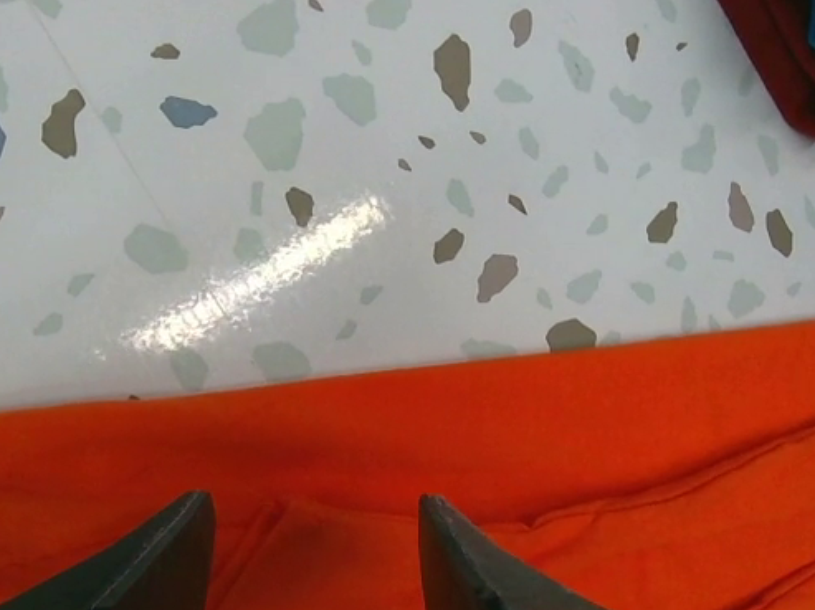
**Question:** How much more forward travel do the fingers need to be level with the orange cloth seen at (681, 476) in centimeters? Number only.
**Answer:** 6.0

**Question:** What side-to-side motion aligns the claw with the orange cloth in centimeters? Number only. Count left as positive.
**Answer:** -13.6

